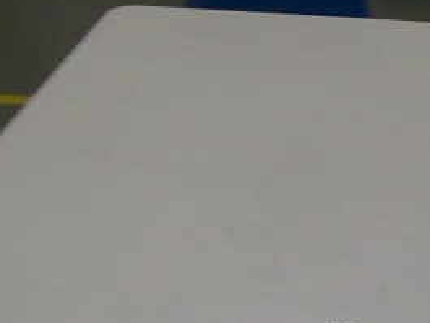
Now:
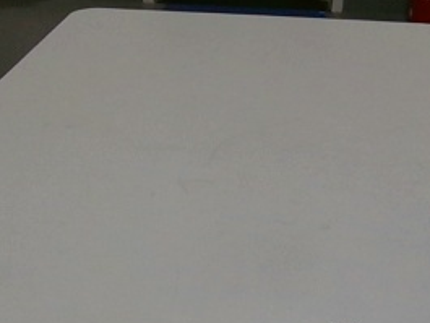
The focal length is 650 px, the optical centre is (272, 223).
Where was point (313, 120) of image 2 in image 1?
[359, 150]
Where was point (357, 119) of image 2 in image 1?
[405, 148]
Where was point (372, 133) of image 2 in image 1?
[421, 167]
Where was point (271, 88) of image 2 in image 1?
[314, 108]
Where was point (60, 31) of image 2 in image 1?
[95, 34]
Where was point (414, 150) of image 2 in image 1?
out of view
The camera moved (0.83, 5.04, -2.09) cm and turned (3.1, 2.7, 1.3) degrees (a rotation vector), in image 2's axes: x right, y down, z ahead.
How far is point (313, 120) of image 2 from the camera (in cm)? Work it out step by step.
In image 1: (359, 150)
Lens distortion: small
Corrected for the turn = (359, 150) rotated by (-3.1, -2.7, -1.3) degrees = (326, 184)
Shift in y = 184 - 120 = 64 px
Pixels from centre = 184 - 223 = -39 px
Depth = (focal length * move down - pixels from centre * move ahead) / shift = (650 * 5.04 - (-39) * (-2.09)) / 64 = (3276 - 81.51) / 64 = 3194.49 / 64 = 49.9 cm
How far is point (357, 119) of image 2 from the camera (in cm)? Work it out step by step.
In image 1: (405, 148)
Lens distortion: small
Corrected for the turn = (405, 148) rotated by (-3.1, -2.7, -1.3) degrees = (371, 181)
Shift in y = 181 - 119 = 62 px
Pixels from centre = 181 - 223 = -42 px
Depth = (focal length * move down - pixels from centre * move ahead) / shift = (650 * 5.04 - (-42) * (-2.09)) / 62 = (3276 - 87.78) / 62 = 3188.22 / 62 = 51.4 cm
